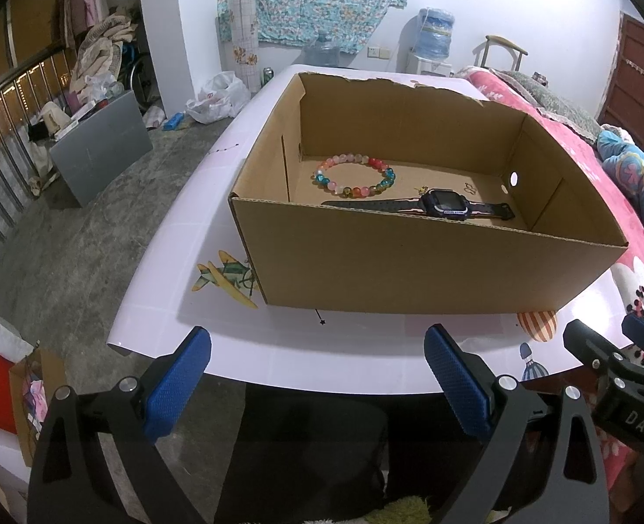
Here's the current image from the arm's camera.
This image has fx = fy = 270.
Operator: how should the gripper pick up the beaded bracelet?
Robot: gently pinch the beads, don't pull hard
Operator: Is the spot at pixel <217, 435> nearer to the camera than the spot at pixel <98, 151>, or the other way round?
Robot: Closer: the spot at pixel <217, 435>
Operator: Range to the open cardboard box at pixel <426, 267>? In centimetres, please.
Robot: The depth is 14.8cm.
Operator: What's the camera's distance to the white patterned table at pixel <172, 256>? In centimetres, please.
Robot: Estimated at 23.2cm.
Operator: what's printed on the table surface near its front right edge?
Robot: hot air balloons
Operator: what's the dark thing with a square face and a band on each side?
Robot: a wristwatch
